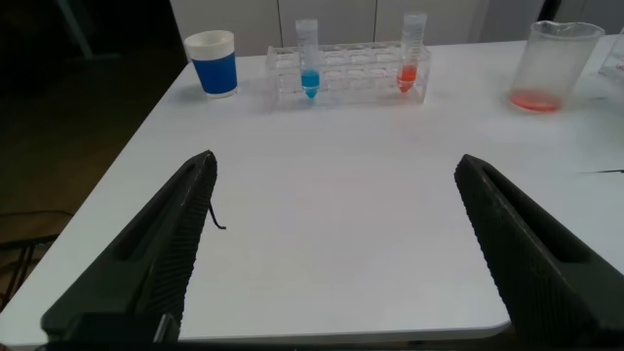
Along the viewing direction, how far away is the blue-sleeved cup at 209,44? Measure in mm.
519
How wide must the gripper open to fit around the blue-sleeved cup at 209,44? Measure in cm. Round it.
6
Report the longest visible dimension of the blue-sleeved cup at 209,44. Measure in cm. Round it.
11
